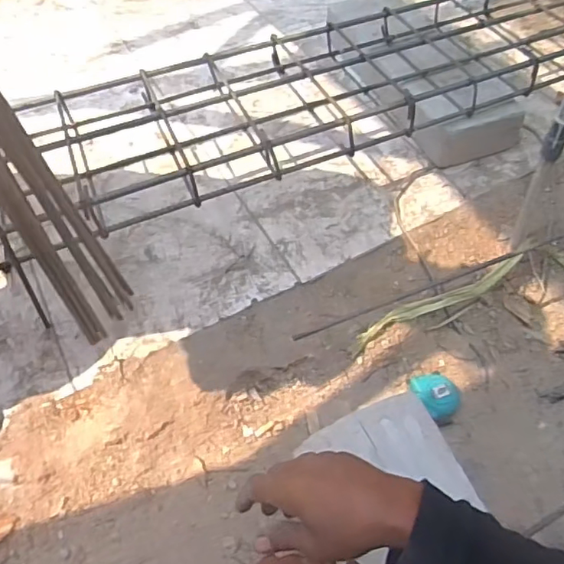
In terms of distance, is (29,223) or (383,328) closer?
(29,223)

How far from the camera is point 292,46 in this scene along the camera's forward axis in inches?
57.57

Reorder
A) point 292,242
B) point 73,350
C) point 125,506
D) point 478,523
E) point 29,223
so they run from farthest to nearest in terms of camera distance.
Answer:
point 292,242 → point 73,350 → point 125,506 → point 29,223 → point 478,523

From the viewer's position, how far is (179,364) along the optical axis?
90.3 cm

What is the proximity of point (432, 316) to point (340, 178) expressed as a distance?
0.35 meters

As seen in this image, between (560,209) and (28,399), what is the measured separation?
40.08 inches

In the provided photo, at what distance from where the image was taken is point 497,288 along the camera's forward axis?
3.349ft

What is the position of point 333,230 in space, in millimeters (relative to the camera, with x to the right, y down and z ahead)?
(99, -99, 1046)

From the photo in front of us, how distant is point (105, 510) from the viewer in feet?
2.70

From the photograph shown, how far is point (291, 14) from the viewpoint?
5.100 feet

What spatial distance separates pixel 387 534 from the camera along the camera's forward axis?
0.41 metres

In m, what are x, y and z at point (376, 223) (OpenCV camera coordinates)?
(0.185, -0.114, 1.052)

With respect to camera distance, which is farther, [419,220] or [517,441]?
[419,220]

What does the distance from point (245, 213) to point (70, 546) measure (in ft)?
1.97

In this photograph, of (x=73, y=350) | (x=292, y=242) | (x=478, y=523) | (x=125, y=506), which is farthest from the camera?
(x=292, y=242)

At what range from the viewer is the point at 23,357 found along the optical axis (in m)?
0.92

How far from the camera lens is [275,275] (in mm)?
991

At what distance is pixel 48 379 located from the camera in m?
0.90

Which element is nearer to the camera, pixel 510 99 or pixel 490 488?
pixel 490 488

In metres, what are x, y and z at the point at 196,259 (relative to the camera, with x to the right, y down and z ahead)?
(-0.156, -0.044, 1.024)

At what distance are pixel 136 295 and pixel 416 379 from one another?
49.3 centimetres

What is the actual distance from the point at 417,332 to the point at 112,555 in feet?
1.86

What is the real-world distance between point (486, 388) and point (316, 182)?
511 millimetres
